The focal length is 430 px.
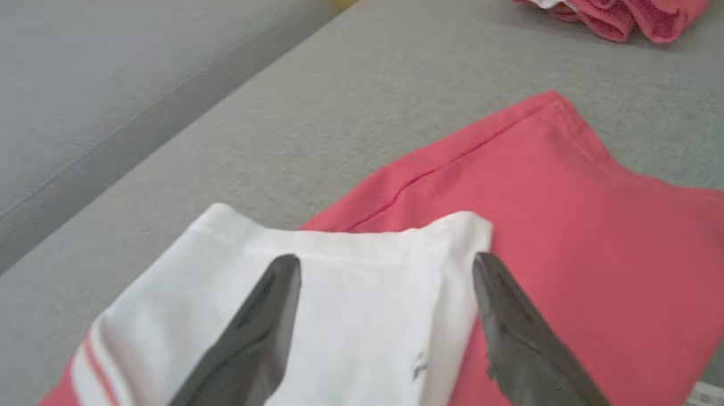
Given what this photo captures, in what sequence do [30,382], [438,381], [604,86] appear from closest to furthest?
[438,381] → [30,382] → [604,86]

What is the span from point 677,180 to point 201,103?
16.73 inches

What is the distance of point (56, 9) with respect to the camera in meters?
0.60

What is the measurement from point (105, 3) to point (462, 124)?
559mm

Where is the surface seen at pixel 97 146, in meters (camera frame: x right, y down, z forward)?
(-0.246, -0.052, 0.413)

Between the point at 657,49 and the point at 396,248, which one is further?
the point at 657,49

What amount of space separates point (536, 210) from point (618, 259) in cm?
3.8

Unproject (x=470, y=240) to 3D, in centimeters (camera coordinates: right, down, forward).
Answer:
(4.1, 1.4, 16.2)

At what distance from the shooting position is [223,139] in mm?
299

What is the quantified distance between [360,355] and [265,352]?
2.60 inches

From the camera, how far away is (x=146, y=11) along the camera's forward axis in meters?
0.54

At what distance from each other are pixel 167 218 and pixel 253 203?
0.172 ft

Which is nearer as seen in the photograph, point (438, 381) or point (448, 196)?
point (438, 381)

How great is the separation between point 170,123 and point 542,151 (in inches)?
14.81

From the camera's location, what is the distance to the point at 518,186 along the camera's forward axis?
7.33 inches

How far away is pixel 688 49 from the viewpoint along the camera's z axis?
0.874 ft

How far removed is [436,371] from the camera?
0.416 feet

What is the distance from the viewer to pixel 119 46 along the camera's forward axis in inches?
19.24

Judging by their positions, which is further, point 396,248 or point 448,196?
point 448,196

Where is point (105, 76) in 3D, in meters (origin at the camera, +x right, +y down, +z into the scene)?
(-0.262, -0.129, 0.457)

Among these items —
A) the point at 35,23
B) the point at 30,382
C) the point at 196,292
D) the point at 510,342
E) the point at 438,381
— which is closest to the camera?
the point at 510,342

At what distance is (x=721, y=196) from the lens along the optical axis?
153 millimetres

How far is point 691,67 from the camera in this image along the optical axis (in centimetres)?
25.4
